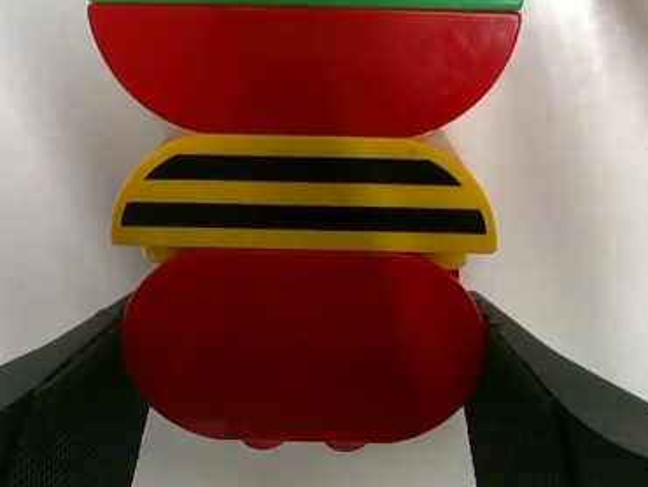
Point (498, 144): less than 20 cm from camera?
yes

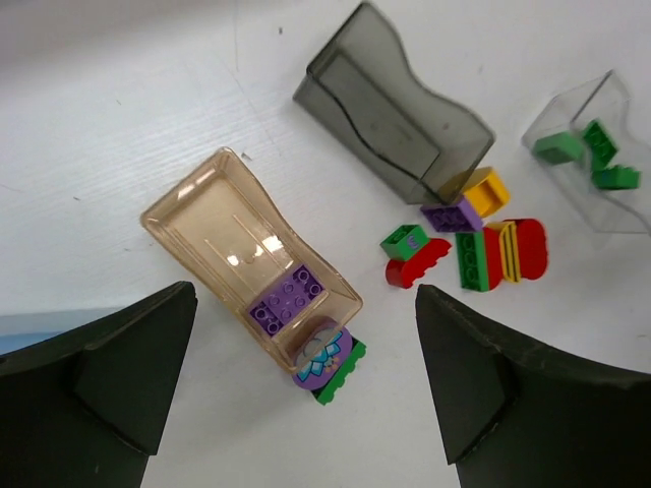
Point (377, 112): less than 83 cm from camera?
yes

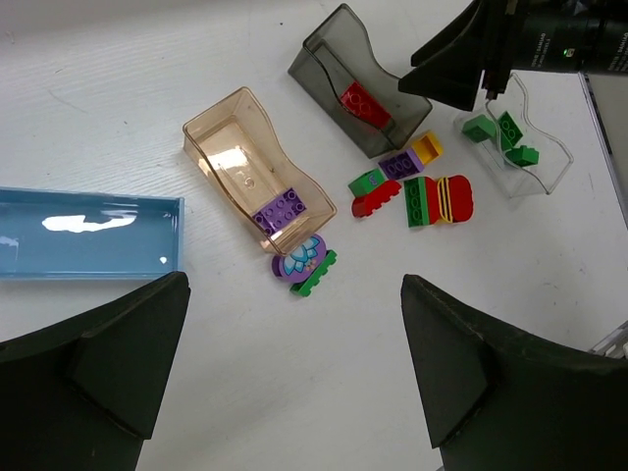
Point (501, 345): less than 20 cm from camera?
yes

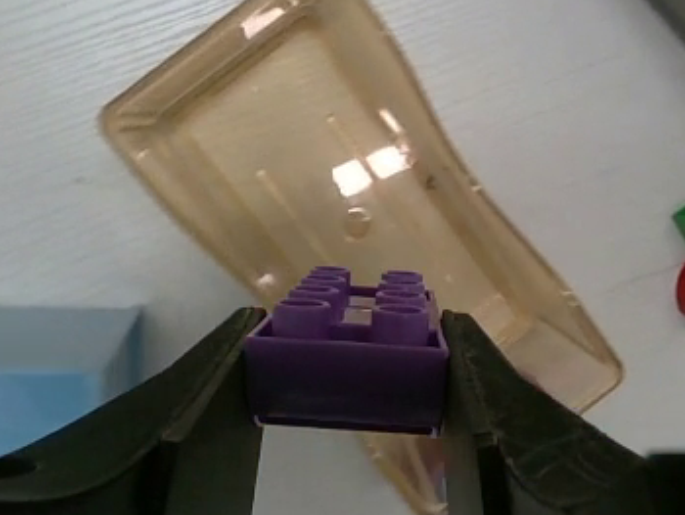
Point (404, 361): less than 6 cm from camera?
no

